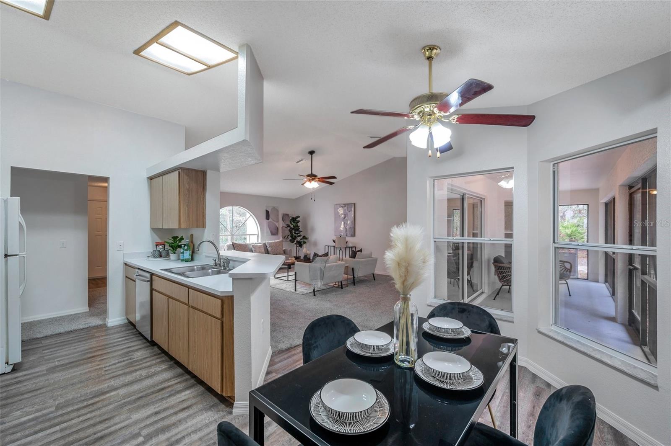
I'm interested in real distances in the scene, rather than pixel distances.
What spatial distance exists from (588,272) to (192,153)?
382cm

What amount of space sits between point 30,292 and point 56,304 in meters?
0.33

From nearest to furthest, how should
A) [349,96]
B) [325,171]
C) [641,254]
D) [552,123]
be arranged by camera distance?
1. [641,254]
2. [552,123]
3. [349,96]
4. [325,171]

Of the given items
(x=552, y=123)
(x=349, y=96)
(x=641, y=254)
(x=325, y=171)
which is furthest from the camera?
(x=325, y=171)

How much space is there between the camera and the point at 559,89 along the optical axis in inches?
89.1

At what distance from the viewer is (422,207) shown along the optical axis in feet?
10.7

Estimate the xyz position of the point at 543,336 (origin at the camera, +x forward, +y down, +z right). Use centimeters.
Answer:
(249, 102, 186)

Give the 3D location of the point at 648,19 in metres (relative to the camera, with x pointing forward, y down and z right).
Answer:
(1.44, -1.06, 1.63)

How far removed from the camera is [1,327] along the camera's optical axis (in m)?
2.42

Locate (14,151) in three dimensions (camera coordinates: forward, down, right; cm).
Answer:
(294, -76, -340)

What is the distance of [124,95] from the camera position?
3.26 meters

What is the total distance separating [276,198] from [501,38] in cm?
897

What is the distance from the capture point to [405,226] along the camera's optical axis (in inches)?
50.4

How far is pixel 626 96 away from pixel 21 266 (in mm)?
5109

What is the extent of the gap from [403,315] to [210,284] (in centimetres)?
158

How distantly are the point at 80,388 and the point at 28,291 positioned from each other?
2379 mm

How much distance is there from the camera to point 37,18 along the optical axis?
205 cm

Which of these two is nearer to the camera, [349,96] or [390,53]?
[390,53]

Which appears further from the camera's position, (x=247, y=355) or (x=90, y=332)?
(x=90, y=332)

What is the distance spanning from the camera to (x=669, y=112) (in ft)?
5.43

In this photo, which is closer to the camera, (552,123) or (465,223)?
(552,123)

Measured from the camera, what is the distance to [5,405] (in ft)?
6.60

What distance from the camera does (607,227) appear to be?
2133 millimetres
